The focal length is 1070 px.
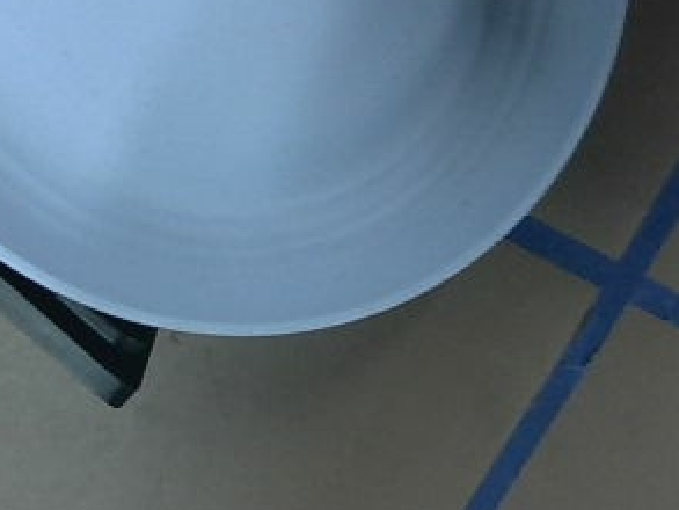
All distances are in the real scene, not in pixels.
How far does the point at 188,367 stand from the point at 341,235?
7.0cm

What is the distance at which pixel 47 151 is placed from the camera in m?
0.281

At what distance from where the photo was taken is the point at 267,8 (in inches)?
11.30

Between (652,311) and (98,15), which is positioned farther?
(652,311)

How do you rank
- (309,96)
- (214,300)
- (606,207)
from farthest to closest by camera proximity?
(606,207) > (309,96) > (214,300)

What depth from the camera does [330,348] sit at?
1.063ft

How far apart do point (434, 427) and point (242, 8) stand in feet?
0.460

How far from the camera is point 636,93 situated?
305 millimetres

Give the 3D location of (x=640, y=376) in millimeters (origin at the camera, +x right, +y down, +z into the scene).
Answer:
(91, 37, 332)

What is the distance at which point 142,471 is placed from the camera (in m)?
0.335

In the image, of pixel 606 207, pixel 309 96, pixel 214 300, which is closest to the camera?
pixel 214 300

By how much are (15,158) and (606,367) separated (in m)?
0.184

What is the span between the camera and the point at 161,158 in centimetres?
29.3

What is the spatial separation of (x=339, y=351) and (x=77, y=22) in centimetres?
12.2

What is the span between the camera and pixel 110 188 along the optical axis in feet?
0.940

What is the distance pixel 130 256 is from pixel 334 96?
0.234ft

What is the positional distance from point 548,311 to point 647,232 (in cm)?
3.7

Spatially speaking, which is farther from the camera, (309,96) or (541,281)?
(541,281)

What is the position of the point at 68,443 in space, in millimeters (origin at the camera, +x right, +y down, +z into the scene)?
(-85, 59, 331)

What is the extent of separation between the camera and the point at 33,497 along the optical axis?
1.104 ft

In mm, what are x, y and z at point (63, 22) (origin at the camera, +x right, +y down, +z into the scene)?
(-74, -62, 283)

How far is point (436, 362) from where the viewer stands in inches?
12.88

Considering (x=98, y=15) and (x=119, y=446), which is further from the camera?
(x=119, y=446)
